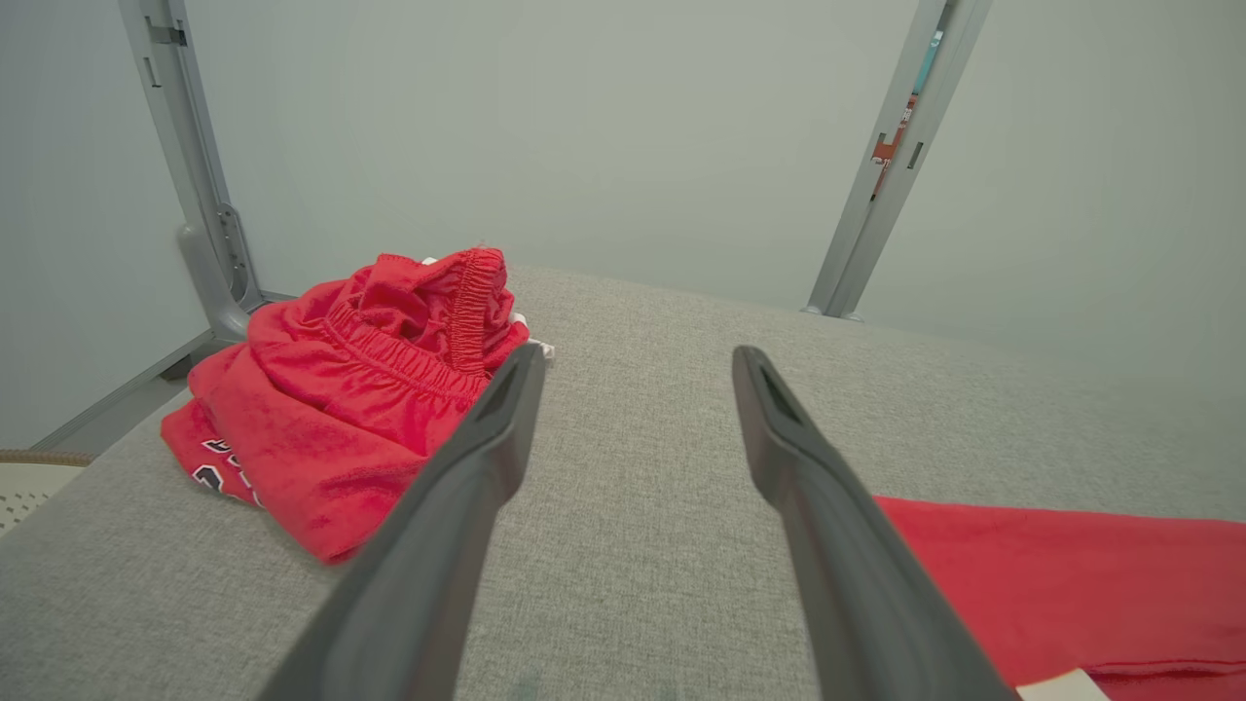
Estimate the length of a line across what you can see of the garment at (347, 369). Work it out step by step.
Physical size: about 13.4 cm
Opposite edges: (244, 500), (433, 263)
Size in pixels = sqrt((433 - 244)^2 + (500 - 263)^2) = 303 px
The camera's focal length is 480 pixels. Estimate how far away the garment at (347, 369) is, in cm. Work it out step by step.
Depth = focal length * physical size / size in pixels = 480 * 13.4 / 303 = 21.2 cm
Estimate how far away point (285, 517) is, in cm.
17.7
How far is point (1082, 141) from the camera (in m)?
0.587
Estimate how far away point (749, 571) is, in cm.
20.4
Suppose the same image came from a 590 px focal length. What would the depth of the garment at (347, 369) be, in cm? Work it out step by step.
Depth = focal length * physical size / size in pixels = 590 * 13.4 / 303 = 26.1 cm
